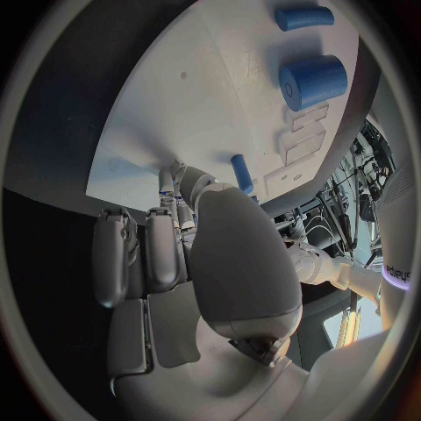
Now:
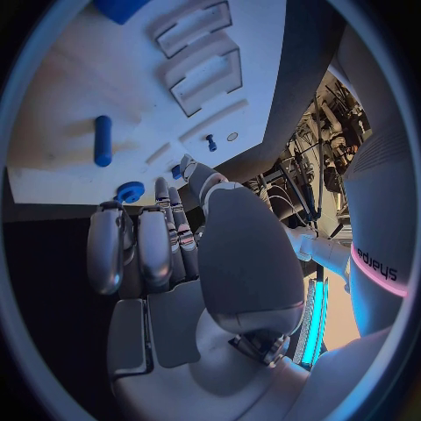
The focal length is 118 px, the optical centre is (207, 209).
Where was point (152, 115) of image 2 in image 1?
[260, 158]
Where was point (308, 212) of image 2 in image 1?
[345, 242]
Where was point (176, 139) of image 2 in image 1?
[262, 176]
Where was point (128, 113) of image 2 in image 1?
[247, 154]
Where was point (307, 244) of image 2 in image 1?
[345, 273]
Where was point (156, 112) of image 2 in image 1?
[263, 157]
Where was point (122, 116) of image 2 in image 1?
[242, 154]
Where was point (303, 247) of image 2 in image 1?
[341, 276]
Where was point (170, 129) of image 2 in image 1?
[264, 169]
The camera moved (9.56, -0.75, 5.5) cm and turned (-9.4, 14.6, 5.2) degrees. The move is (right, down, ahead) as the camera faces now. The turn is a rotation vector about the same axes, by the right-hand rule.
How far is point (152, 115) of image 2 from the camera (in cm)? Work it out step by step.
In image 1: (260, 158)
Lens distortion: too large to triangulate
Estimated depth ≈ 11.2 cm
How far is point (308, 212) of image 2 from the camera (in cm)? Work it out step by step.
In image 1: (345, 242)
Lens distortion: too large to triangulate
Estimated depth ≈ 55.6 cm
